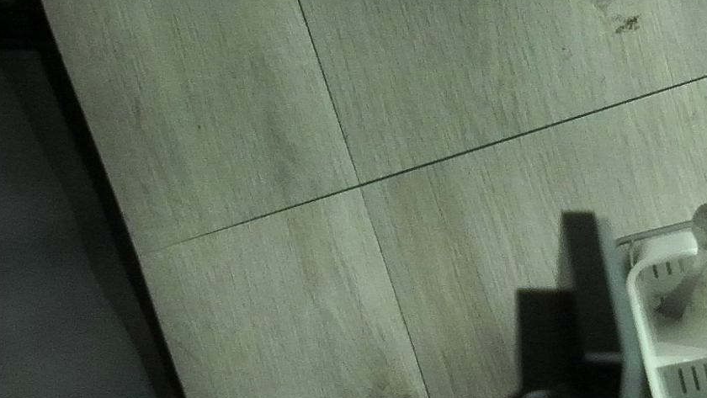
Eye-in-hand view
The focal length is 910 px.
Question: Which lies at a shorter distance from the camera: the white caddy at (690, 358) or the spot at (527, 277)?
Answer: the white caddy at (690, 358)

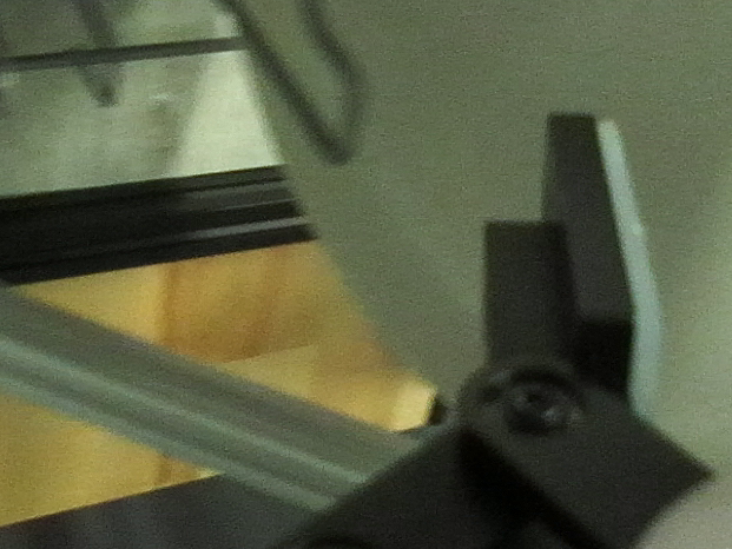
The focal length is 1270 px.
Question: Which lies at a shorter distance from the camera: the spot at (446, 451) or the spot at (336, 318)?
Answer: the spot at (446, 451)

